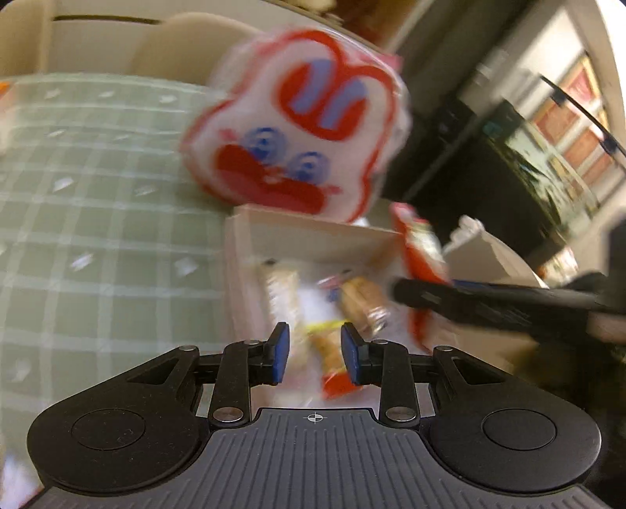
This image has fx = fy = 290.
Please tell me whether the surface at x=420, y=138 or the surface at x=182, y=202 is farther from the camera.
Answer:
surface at x=420, y=138
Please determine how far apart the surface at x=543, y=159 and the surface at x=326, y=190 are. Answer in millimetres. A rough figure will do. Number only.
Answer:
2137
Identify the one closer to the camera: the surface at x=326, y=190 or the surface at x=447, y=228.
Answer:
surface at x=326, y=190
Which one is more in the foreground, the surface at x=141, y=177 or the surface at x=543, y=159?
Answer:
surface at x=141, y=177
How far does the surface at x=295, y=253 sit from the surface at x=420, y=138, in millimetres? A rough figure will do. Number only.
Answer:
1922
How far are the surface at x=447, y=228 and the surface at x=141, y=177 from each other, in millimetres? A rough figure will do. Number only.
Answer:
2103
